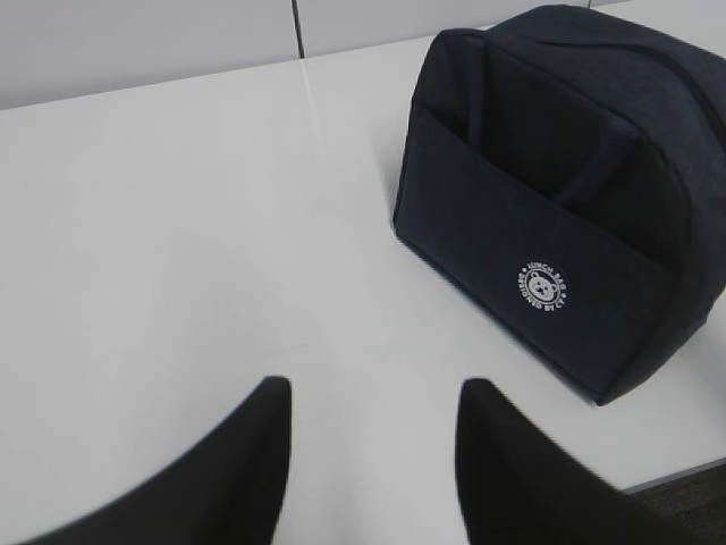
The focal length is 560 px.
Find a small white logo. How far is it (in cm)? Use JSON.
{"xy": [542, 286], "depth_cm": 35.3}
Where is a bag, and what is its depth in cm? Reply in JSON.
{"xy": [563, 186], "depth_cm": 31.4}
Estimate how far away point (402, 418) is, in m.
0.369
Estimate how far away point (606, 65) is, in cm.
29.3
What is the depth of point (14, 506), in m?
0.342
